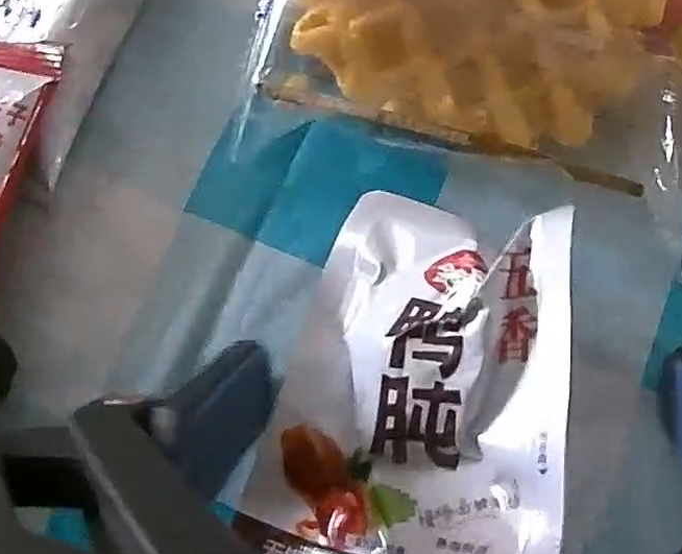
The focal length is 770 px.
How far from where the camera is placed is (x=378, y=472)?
5.65 inches

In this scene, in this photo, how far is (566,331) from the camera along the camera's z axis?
0.412ft

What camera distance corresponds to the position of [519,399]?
130mm

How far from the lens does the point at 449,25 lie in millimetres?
149

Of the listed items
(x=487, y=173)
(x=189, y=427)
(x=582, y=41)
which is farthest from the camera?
(x=487, y=173)

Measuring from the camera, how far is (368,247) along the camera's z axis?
0.517 ft

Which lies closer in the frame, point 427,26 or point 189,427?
point 189,427

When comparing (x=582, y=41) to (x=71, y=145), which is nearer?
(x=582, y=41)

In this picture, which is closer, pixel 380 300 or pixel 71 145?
pixel 380 300

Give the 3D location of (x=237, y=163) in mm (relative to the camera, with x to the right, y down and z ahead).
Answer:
(-25, -26, 181)

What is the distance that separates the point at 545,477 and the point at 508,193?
2.73 inches

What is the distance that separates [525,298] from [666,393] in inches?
1.24

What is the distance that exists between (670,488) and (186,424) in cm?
9.9

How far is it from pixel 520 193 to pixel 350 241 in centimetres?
4.0

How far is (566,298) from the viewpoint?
0.126 m

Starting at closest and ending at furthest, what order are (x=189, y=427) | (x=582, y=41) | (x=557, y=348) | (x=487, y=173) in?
(x=189, y=427), (x=557, y=348), (x=582, y=41), (x=487, y=173)

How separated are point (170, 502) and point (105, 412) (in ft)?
0.081

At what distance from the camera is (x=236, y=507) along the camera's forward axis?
0.500 ft

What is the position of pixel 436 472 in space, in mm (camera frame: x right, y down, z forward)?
(16, 35, 137)

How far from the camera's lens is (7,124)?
174mm

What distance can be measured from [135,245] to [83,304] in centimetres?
1.9

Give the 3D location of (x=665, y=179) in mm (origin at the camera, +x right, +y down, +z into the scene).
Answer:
(67, -19, 151)

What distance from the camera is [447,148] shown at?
171 mm
